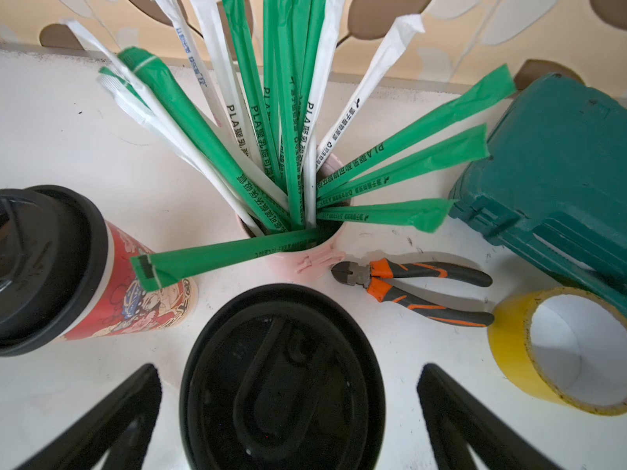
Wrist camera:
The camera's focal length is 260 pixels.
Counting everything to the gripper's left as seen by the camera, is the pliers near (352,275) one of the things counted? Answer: No
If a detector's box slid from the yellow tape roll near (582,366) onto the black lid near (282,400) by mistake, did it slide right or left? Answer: Left
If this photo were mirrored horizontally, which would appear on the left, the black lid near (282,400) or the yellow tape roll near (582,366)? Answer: The yellow tape roll
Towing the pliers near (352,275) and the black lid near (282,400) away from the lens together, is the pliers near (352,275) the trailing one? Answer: No
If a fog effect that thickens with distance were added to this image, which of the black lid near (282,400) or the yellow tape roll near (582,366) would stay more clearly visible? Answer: The black lid
